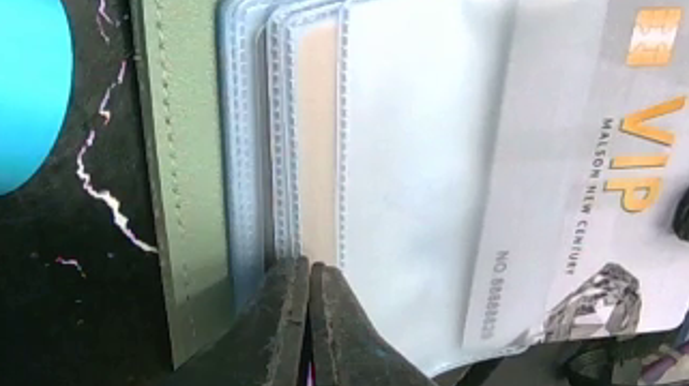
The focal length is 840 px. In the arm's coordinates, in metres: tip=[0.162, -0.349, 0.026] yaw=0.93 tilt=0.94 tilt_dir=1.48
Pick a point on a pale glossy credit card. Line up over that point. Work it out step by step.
Pale glossy credit card: at (623, 161)
Spot straight below the gripper: (258, 260)
Gap right in the image ≈ 0.055 m
Gap up in the image ≈ 0.015 m
Image right, in the arm's axes = (cos(yaw), sin(yaw)) = (cos(0.93), sin(0.93)) = (0.598, 0.802)
Image up, in the arm's axes = (-sin(yaw), cos(yaw)) = (-0.802, 0.598)
Move = gap right × image right + gap up × image up = 0.055 × (0.598, 0.802) + 0.015 × (-0.802, 0.598) = (0.021, 0.053) m
Goal = tip + move = (0.162, -0.349) + (0.021, 0.053) = (0.183, -0.296) m
Distance to move = √(0.021² + 0.053²) = 0.057 m
Already lined up (within 0.02 m)? 0.057 ≥ 0.02, so no
